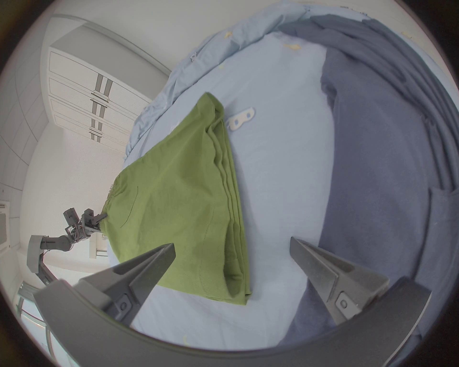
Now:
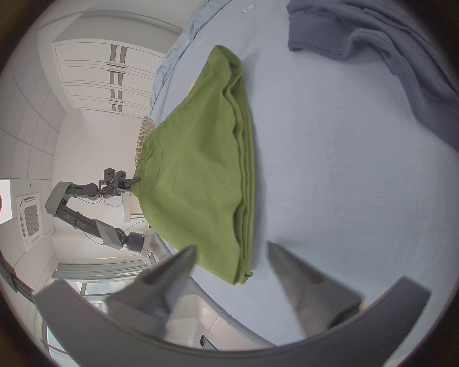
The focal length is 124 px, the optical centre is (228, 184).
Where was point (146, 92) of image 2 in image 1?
[126, 130]
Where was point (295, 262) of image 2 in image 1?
on the gripper
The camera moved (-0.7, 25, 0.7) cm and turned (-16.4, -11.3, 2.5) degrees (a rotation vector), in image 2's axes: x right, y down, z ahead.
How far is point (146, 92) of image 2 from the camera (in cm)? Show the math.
Same point in image 1: (126, 130)
Lens distortion: too large to triangulate
Estimated depth ≈ 131.5 cm
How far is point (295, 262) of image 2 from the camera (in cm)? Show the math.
Same point in image 1: it moves with the camera, so can't triangulate
Estimated depth ≈ 6.7 cm
